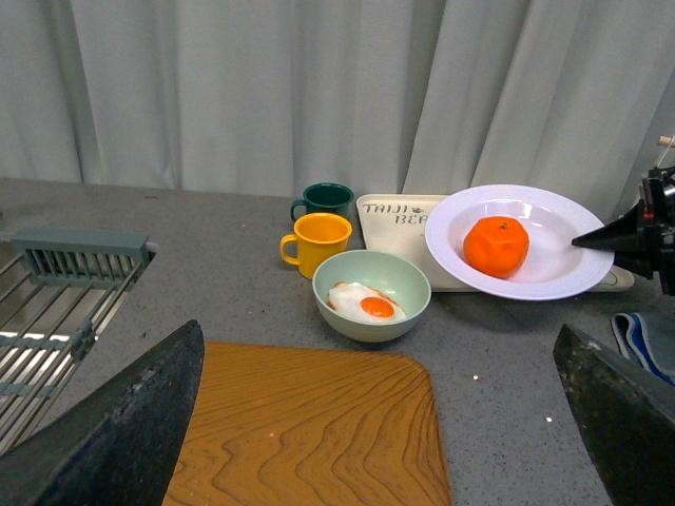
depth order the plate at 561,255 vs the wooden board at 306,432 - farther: plate
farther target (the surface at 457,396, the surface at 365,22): surface at 365,22
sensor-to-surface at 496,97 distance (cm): 68.9
